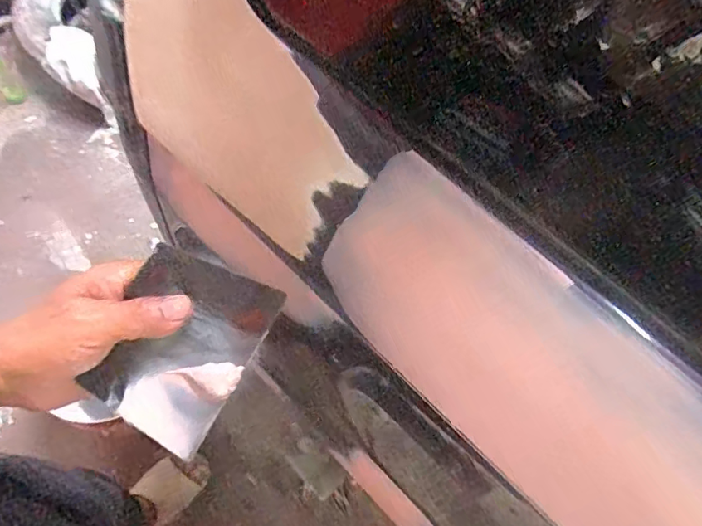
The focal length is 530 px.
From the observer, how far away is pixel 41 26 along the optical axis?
1.483 meters

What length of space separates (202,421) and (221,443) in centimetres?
98.1

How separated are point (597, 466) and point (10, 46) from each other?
6.633 feet

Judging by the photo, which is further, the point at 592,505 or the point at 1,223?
the point at 1,223

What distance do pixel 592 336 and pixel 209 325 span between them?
0.732ft

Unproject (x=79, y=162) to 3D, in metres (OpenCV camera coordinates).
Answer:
(-0.813, -0.302, 1.574)

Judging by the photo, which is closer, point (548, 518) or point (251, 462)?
point (548, 518)

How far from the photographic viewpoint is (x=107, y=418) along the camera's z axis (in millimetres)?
1007

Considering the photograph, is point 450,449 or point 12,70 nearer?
point 450,449

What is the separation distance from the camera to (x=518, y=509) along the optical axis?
0.371 meters

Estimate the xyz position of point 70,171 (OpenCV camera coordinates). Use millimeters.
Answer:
(-828, -271, 1554)

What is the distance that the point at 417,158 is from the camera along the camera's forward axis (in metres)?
0.268

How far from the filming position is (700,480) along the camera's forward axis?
0.824ft

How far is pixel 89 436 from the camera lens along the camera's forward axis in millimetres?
1125

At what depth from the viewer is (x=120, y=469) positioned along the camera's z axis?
1163mm

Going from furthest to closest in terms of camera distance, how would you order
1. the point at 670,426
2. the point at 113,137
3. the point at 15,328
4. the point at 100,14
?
the point at 113,137 > the point at 100,14 > the point at 15,328 > the point at 670,426

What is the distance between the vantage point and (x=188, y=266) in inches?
13.13

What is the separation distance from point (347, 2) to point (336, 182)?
0.646ft

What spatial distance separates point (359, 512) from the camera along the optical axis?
3.958 feet

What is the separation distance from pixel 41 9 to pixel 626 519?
2003mm

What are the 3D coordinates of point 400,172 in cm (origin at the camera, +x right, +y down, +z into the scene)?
(2.6, -4.7, 27.7)

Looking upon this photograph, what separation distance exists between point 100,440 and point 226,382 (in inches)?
38.51

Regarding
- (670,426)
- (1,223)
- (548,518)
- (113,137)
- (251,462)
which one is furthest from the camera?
(113,137)
